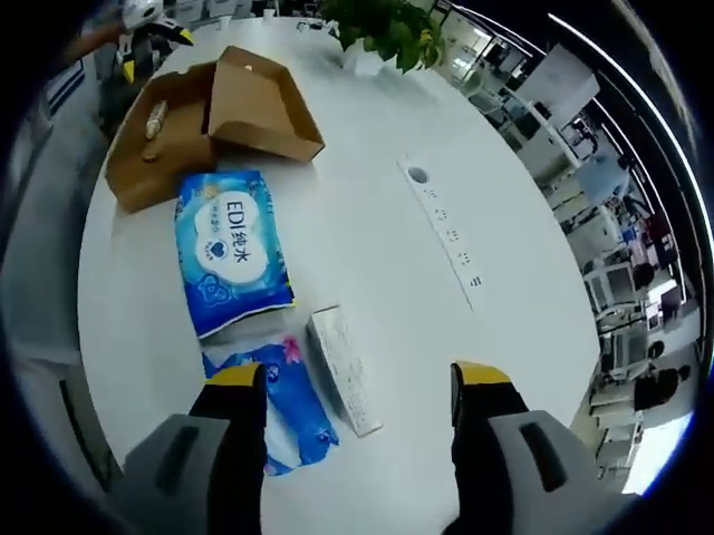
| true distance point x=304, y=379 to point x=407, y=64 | 675 millimetres |
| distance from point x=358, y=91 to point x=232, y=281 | 540 millimetres |
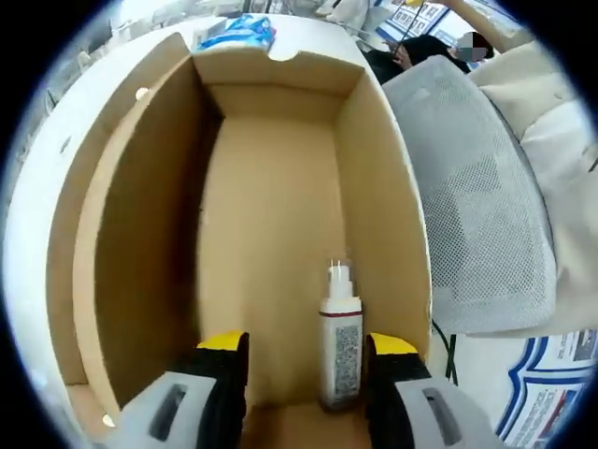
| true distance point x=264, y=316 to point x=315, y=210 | 97 millimetres |
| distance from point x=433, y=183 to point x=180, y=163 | 302 millimetres |
